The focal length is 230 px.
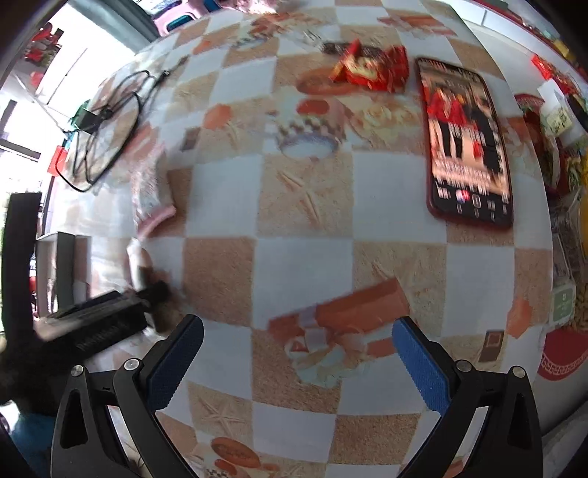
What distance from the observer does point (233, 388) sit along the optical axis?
19.3 cm

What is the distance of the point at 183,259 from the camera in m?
0.213

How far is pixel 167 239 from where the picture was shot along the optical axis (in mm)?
220

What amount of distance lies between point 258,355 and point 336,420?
3.99 inches

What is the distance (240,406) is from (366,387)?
0.130m

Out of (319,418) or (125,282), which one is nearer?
(319,418)

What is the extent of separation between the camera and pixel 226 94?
222mm

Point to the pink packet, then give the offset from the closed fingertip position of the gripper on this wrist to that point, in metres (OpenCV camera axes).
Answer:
(151,188), offset (-0.167, -0.107, 0.085)

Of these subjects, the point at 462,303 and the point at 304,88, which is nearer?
the point at 462,303

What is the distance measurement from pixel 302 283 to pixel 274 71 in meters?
0.247

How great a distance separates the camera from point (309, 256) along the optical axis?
0.187 meters

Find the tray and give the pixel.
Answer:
[64,265]

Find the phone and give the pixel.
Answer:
(467, 143)

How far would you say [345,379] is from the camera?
172mm

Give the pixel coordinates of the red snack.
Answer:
(371,68)

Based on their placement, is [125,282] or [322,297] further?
[125,282]

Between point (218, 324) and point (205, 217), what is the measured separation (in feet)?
0.348

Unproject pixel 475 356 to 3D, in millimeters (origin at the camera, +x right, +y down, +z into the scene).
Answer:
(164, 97, 138)

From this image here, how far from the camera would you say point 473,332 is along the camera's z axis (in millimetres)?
145

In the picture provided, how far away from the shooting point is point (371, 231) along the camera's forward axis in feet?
0.580

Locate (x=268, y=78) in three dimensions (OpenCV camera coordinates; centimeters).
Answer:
(-3.2, -20.3, 21.1)
